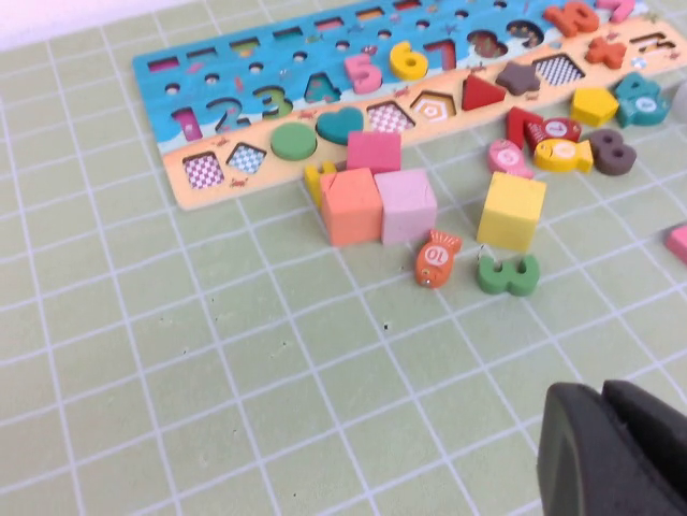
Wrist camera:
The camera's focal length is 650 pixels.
> Give me the range from the camera to the board near (216,81). Use cm. Format: JSON
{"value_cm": 53.5}
> Give me the range from the camera to pixel (640,445). Use cm. Format: JSON
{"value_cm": 9.4}
> Give me the range from the camera to pixel (131,86). Use cm. Format: JSON
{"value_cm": 53.9}
> Give me the range from the camera to pixel (461,196). Use cm. Format: JSON
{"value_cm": 46.9}
> Give me the range from the camera to pixel (432,223). Use cm. Format: JSON
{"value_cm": 43.4}
> Give me the range from the camera to pixel (298,231). Use cm. Format: JSON
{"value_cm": 45.0}
> Range to pixel (655,312) (cm)? Format: JSON
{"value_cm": 41.4}
